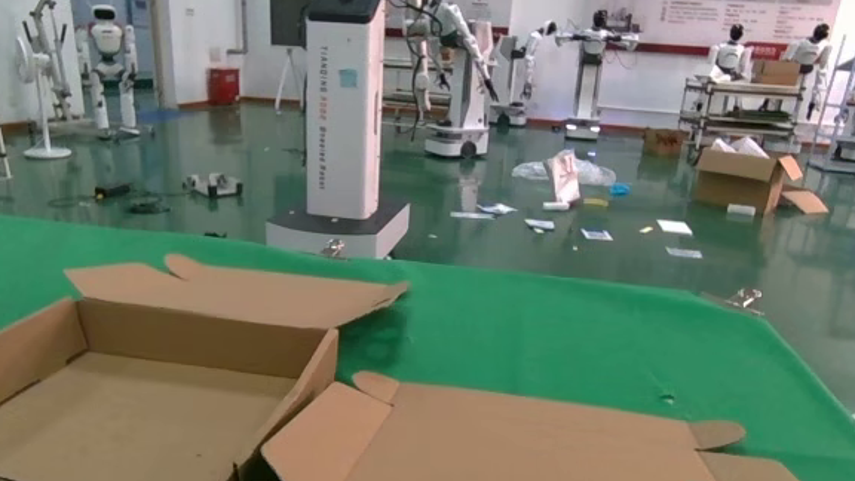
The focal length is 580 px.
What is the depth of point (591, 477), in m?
0.382
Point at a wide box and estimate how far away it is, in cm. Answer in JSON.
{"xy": [732, 178], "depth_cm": 433.0}
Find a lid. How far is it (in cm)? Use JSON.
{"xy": [241, 294], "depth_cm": 64.9}
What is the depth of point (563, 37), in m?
6.283
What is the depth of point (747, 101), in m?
5.887
